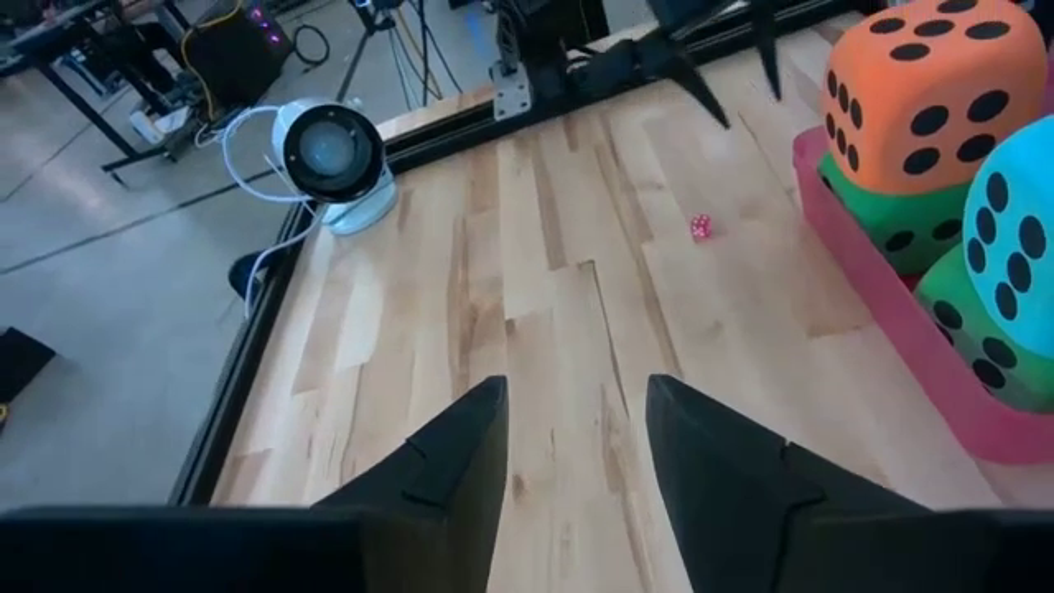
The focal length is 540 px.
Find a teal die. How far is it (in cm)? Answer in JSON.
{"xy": [1008, 221], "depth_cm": 21.7}
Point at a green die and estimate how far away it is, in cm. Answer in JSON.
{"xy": [909, 223], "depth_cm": 32.8}
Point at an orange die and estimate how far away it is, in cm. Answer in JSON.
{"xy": [934, 83], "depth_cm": 26.0}
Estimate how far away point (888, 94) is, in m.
0.267
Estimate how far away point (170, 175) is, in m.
3.780
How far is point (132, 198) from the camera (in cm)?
373.2
